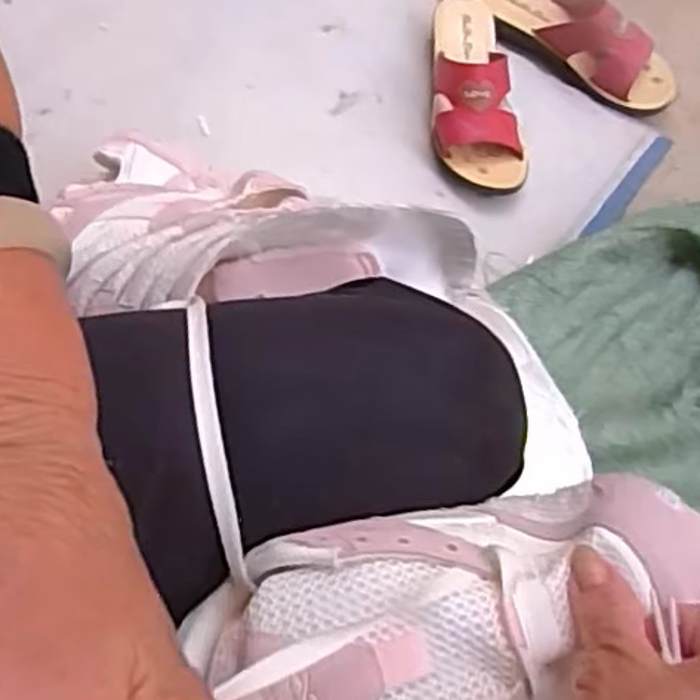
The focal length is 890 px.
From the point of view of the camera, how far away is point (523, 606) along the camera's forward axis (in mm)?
349

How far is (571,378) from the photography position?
2.553 ft

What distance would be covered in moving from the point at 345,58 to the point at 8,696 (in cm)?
84.9

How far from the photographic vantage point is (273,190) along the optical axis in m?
0.62

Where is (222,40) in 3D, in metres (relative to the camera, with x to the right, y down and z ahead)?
(-0.135, -0.327, 0.902)

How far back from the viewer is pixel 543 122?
34.98 inches

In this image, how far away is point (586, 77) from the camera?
895mm

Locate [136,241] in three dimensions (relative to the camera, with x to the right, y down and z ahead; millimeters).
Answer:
(-141, -73, 584)

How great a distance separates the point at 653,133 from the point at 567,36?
13.5cm

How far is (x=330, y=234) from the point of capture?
570mm

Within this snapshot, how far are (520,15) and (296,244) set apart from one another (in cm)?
47.3

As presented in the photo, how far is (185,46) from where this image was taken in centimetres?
89.7

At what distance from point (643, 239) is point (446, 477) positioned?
0.50 m

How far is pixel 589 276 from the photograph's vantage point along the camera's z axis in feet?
2.65

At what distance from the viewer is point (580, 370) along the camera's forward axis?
783mm

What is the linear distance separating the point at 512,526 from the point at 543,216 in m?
0.52

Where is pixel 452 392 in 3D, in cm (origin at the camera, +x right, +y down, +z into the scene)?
(4.2, 1.6, 37.0)
